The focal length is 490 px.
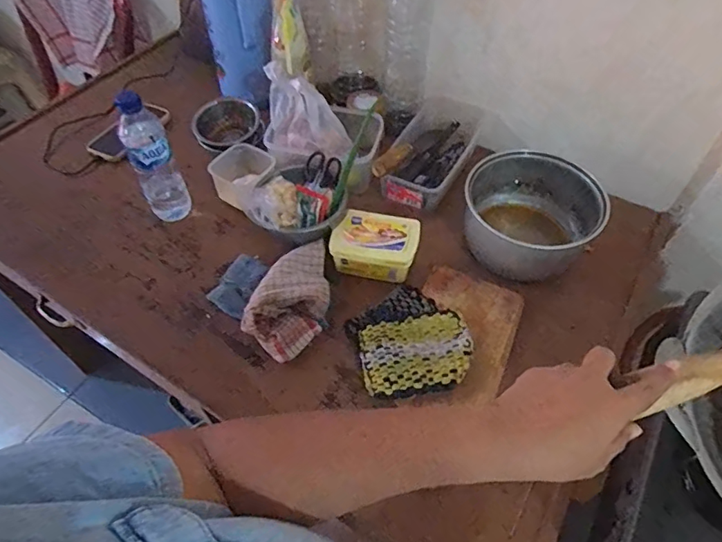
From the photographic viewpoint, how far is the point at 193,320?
0.75 m

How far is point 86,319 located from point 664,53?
40.35 inches

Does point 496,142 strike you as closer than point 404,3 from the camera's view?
No

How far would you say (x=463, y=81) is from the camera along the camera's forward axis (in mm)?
925

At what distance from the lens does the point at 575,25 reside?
768mm

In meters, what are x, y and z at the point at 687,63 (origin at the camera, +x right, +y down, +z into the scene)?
(0.475, -0.301, 0.716)

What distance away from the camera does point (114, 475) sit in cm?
25.8

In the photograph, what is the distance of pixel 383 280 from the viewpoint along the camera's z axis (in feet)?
2.56

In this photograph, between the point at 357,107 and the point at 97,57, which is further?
the point at 97,57

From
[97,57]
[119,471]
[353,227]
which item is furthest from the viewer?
[97,57]

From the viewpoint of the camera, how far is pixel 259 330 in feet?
2.19

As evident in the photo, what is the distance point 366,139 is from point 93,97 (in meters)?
0.68

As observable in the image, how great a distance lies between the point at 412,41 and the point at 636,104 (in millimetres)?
393

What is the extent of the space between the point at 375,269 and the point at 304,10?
542 mm

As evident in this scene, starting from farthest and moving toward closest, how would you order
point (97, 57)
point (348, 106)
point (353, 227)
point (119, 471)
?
point (97, 57) → point (348, 106) → point (353, 227) → point (119, 471)

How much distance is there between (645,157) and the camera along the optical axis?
0.83 m

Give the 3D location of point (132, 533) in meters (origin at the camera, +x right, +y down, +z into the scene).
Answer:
(-0.107, 0.122, 0.230)

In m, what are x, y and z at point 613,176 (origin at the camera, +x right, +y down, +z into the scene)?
(0.447, -0.167, 0.871)

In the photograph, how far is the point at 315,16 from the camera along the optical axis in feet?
3.17

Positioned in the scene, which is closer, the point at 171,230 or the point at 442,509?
the point at 442,509

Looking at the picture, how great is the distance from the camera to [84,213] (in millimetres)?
894

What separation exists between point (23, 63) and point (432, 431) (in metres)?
2.06

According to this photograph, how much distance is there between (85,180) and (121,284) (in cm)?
26.3
